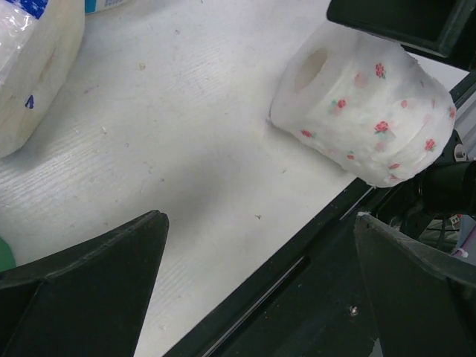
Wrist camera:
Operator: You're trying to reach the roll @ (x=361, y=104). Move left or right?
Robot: right
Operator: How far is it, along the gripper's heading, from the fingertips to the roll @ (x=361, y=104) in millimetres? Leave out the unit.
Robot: 106
